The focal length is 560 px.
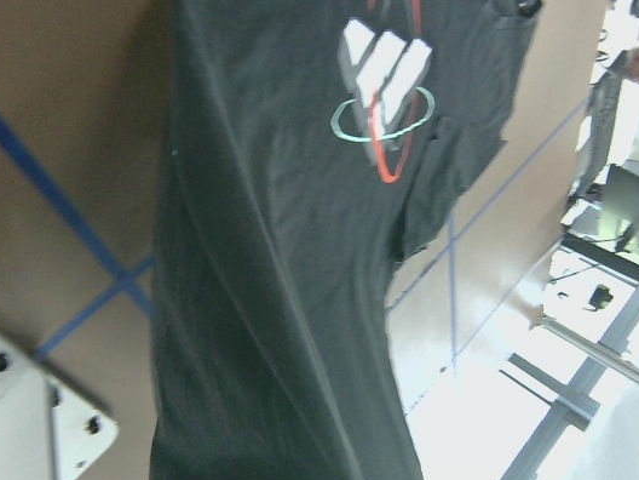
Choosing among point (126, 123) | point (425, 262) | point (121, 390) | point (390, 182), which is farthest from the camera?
point (425, 262)

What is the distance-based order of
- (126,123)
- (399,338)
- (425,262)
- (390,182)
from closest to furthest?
(126,123) < (390,182) < (425,262) < (399,338)

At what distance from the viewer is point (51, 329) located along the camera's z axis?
397mm

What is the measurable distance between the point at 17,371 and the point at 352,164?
1.136 ft

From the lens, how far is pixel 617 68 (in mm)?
1336

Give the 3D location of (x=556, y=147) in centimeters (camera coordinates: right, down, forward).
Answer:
(42.2, -16.5, 100.4)

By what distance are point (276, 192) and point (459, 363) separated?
0.846 metres

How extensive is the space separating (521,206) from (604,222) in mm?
501

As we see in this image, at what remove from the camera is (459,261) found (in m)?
0.926

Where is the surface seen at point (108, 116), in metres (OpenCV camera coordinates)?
(-0.132, -0.077, 0.350)

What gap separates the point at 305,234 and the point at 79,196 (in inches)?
9.79

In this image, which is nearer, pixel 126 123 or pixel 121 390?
pixel 126 123

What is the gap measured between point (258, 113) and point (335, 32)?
0.316 ft

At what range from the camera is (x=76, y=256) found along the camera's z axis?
38.4 cm

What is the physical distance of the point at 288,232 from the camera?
0.544 m

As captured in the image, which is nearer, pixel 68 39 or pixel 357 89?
pixel 68 39

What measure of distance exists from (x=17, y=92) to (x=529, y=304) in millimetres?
1349

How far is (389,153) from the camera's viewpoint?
1.998ft

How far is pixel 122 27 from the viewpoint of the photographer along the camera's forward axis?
32.8 cm

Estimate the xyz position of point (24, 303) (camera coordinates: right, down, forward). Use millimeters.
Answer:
(-195, 42, 372)

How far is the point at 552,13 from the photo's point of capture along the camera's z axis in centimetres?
73.8

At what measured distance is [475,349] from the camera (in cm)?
125.4

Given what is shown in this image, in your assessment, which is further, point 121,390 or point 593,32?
point 593,32
